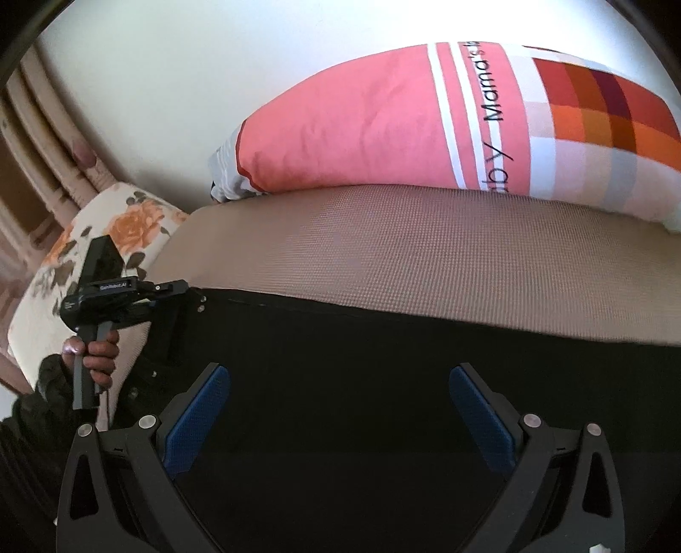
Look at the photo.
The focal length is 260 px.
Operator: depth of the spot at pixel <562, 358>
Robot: 12.6 cm
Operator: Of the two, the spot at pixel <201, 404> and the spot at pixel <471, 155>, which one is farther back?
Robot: The spot at pixel <471, 155>
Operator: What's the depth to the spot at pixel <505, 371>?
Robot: 14.1 cm
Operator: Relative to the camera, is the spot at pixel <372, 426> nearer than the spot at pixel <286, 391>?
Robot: Yes
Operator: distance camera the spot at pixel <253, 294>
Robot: 25.8 cm
